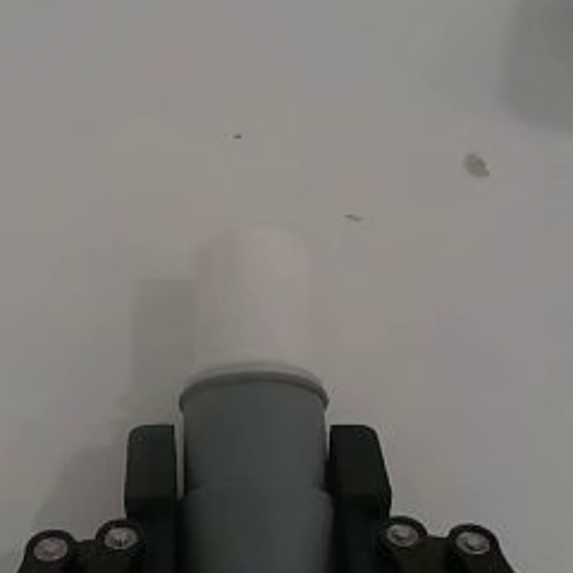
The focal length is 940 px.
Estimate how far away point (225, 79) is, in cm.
21.3
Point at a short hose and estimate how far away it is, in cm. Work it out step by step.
Location: (247, 419)
Opposite edges: (182, 446), (325, 443)
Apparent size = √((325 − 182)² + (446 − 443)²) = 143 px
Real size ≈ 2.3 cm
Distance from the camera = focal length × real size ÷ apparent size = 940 × 2.3 ÷ 143 = 15.1 cm
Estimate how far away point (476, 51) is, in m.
0.235
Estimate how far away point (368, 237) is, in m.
0.203
